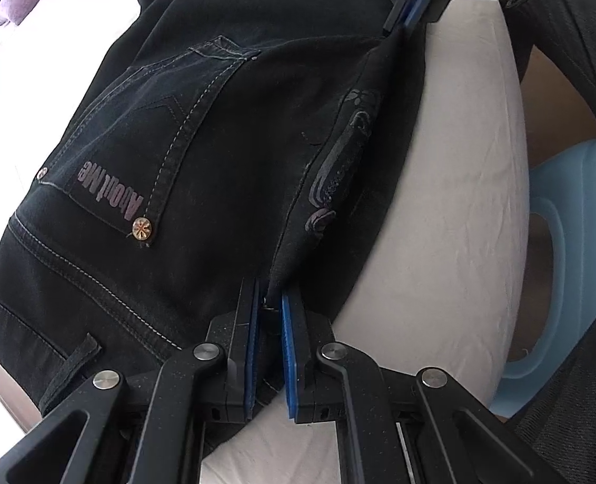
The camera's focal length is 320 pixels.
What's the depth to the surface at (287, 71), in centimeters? 14.6
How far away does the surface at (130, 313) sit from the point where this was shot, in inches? 5.3
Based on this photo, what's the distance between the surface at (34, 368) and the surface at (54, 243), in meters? 0.070
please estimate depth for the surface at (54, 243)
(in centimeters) 13.3
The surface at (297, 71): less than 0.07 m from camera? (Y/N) N
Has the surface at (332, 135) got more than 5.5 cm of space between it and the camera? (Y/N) Y
